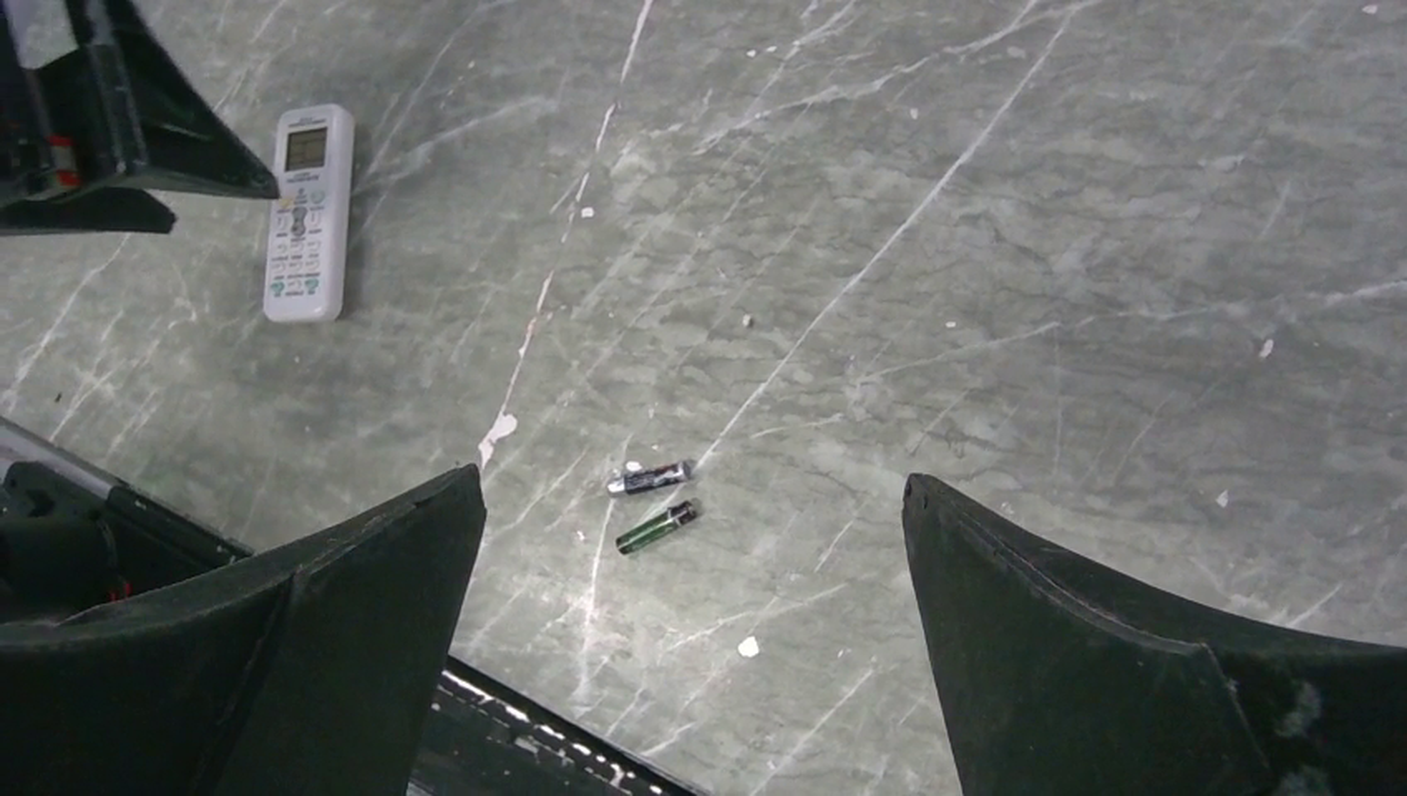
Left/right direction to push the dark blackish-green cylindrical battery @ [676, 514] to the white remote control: left.
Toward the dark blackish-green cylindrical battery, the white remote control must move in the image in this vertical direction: down.
